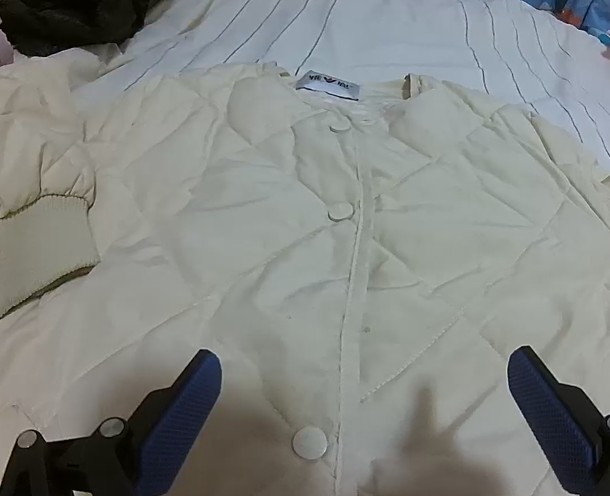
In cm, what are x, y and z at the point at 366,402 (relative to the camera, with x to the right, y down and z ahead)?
(2.7, 7.3, 15.3)

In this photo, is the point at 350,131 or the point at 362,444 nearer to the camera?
the point at 362,444

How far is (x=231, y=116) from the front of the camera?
0.967 ft

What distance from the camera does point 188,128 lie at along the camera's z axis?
0.29 m

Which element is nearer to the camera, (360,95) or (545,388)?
(545,388)

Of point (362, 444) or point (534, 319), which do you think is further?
point (534, 319)

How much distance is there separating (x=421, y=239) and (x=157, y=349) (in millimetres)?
170

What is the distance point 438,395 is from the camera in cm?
15.7

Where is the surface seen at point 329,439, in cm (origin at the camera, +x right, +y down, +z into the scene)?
(0.8, 8.3, 13.8)

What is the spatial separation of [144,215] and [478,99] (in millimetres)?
344

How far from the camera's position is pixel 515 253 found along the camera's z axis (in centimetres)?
21.1

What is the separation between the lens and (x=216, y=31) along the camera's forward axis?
0.48 metres

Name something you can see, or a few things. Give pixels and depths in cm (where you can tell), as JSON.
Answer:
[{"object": "bed", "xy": [418, 21], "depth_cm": 50.0}, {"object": "cream quilted jacket", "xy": [362, 238], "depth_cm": 21.5}, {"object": "sleeve", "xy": [2, 192]}]

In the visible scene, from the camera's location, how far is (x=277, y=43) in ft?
1.45

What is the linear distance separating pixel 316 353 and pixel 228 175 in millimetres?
147

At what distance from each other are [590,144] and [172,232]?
46.1 centimetres

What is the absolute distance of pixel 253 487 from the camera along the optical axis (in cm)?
12.3

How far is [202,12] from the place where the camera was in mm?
509
